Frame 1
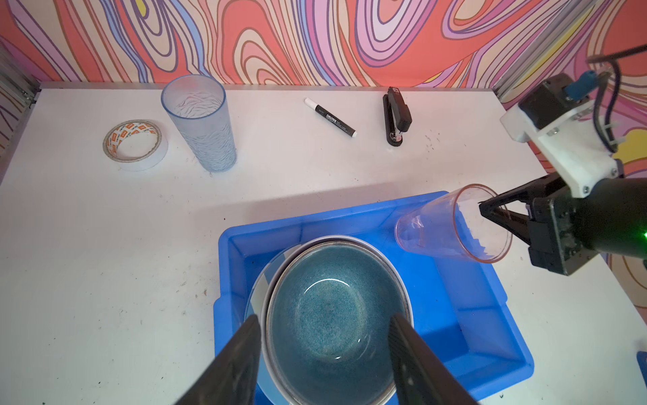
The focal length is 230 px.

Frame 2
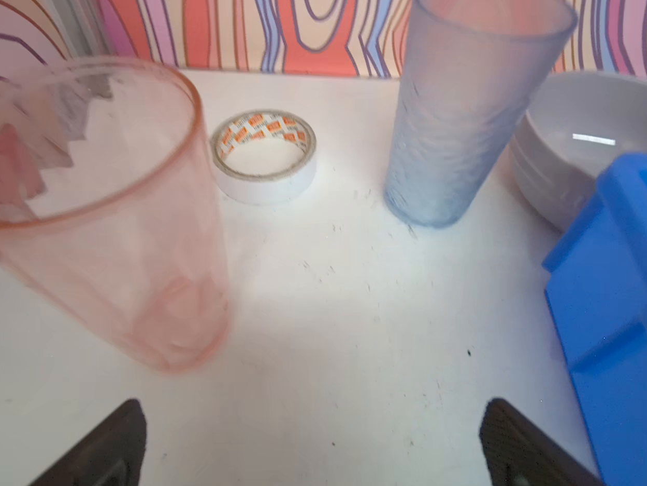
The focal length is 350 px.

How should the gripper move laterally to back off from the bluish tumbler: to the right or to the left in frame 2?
left
